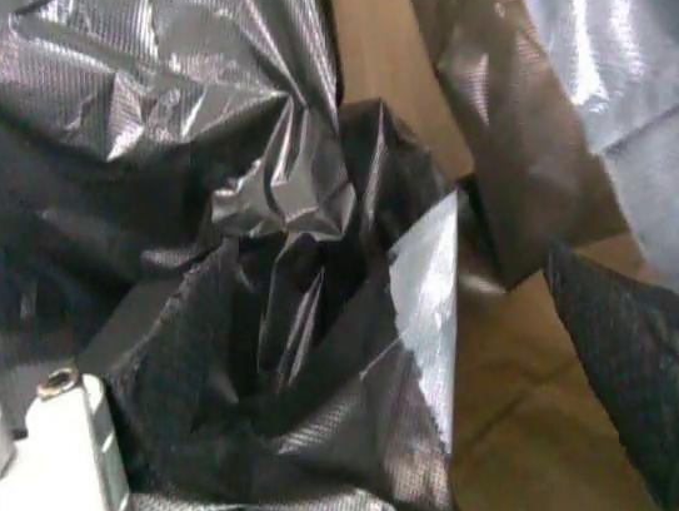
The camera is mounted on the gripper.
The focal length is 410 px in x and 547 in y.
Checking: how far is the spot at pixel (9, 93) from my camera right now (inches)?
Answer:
6.5 inches
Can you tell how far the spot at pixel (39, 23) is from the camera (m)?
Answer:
0.167 meters
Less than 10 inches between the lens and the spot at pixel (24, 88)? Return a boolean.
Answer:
true
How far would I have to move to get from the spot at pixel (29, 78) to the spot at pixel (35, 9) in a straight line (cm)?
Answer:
2.4 centimeters
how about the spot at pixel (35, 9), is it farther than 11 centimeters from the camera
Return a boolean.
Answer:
true
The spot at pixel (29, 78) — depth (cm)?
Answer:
16.2 centimeters
